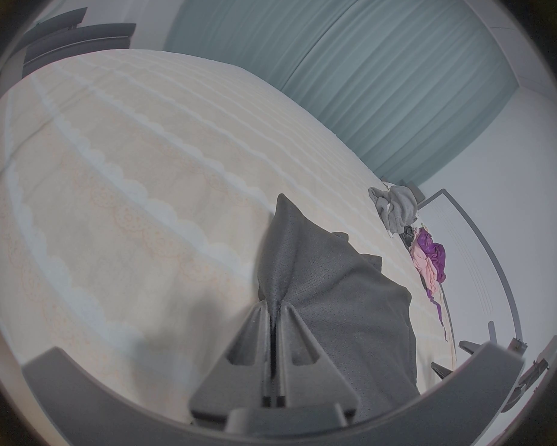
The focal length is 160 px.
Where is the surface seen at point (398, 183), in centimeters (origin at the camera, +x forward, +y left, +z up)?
(146.2, -133.5, 44.1)

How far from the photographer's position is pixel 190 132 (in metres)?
0.155

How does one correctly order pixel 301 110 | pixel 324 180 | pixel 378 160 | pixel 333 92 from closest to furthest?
pixel 324 180
pixel 301 110
pixel 333 92
pixel 378 160

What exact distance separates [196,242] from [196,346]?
2.56 inches

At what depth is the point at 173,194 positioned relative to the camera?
106 mm

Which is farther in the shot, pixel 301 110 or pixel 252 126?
pixel 301 110

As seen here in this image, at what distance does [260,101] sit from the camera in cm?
39.8

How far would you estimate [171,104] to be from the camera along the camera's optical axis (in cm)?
16.4

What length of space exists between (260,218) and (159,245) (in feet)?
0.289

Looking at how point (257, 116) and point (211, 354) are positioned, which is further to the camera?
point (257, 116)

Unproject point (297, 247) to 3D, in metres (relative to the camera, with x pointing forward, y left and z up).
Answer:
(0.133, -0.017, -0.021)

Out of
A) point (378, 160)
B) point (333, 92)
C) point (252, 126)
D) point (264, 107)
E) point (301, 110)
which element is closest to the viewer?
point (252, 126)

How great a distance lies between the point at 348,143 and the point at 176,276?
1678 mm

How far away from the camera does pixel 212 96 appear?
0.810 ft

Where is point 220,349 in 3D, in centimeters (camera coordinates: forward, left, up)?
(7.2, 3.3, -7.3)

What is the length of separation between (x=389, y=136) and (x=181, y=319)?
70.71 inches

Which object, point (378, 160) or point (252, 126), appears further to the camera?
point (378, 160)

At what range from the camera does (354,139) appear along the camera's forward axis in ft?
4.304

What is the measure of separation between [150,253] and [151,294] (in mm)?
25

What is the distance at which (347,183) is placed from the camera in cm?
39.9

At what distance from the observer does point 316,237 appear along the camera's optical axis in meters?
0.157

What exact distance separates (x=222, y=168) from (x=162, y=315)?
14.0 cm

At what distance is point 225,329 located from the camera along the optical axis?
0.262ft
